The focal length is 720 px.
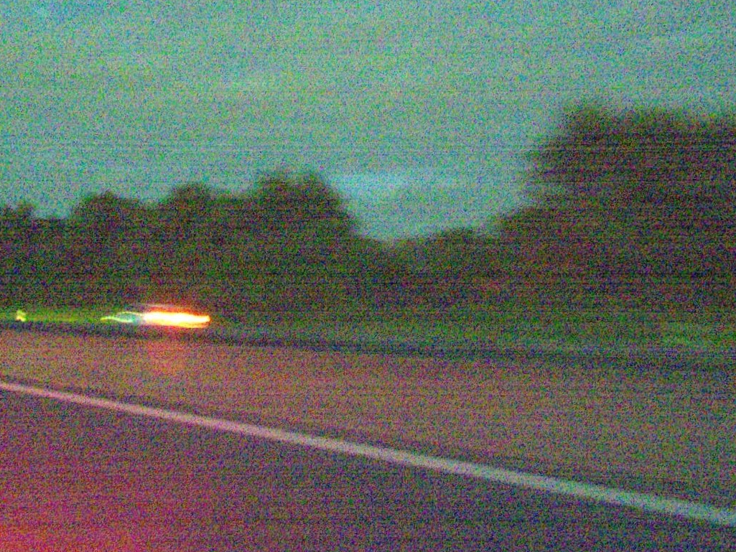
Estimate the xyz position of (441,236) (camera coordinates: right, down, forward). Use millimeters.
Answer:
(3757, -1978, 36913)

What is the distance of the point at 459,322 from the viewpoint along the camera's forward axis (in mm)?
34077

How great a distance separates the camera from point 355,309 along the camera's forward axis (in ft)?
128

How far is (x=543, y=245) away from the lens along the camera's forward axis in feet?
108

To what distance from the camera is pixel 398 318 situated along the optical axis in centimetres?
3681

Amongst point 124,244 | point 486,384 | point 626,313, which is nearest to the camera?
point 486,384

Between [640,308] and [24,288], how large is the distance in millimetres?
56898

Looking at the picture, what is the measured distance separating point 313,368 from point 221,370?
165 cm

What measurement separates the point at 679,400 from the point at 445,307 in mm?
30702

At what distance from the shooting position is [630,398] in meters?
5.72

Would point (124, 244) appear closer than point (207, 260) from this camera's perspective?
No

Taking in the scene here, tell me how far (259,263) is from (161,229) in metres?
11.6

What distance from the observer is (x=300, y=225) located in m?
42.3

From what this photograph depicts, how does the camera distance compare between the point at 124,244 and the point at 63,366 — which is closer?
the point at 63,366

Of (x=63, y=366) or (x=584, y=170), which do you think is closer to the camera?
(x=63, y=366)

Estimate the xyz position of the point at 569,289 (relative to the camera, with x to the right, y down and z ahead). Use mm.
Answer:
(8788, 591, 31543)

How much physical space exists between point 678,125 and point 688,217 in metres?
3.95

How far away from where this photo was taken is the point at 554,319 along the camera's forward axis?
31192 millimetres

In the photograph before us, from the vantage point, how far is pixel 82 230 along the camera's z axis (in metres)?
54.8

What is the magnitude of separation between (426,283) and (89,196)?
36.0 metres

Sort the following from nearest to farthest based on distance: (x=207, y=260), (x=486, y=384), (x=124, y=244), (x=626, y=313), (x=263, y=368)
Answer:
(x=486, y=384) → (x=263, y=368) → (x=626, y=313) → (x=207, y=260) → (x=124, y=244)

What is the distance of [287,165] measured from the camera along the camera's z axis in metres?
42.7

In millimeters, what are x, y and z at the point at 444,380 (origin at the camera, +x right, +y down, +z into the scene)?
(728, 971, 6832)
